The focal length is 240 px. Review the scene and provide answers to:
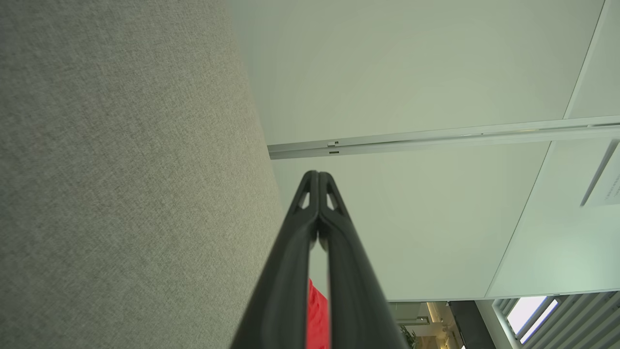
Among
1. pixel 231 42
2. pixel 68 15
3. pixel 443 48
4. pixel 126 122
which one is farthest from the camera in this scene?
pixel 443 48

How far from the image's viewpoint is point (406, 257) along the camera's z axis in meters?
1.097

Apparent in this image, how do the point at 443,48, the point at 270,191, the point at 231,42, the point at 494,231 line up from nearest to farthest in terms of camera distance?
1. the point at 231,42
2. the point at 270,191
3. the point at 443,48
4. the point at 494,231

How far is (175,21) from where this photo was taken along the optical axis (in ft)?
0.682

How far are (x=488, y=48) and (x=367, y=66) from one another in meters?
0.334

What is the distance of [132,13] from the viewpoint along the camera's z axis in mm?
164

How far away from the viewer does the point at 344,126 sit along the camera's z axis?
0.775 meters

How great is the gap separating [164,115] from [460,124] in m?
0.829

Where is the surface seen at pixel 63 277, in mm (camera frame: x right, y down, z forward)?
(-130, 59, 116)

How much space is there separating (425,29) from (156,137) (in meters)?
0.704

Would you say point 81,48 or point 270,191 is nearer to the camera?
point 81,48

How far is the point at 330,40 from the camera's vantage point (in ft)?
2.115

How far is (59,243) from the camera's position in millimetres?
115

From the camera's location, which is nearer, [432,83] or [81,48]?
[81,48]

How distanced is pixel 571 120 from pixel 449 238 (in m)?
0.597

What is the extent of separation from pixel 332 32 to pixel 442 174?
0.620 m

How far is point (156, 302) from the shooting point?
0.170m

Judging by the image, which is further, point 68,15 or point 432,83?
point 432,83

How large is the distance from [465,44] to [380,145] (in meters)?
0.364

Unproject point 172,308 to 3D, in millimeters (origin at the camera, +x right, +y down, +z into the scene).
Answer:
(-111, 115, 184)

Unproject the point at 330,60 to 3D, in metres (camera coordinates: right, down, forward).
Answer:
(0.057, -0.299, 0.672)

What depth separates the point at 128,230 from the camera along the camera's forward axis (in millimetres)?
153

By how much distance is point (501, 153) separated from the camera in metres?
0.794
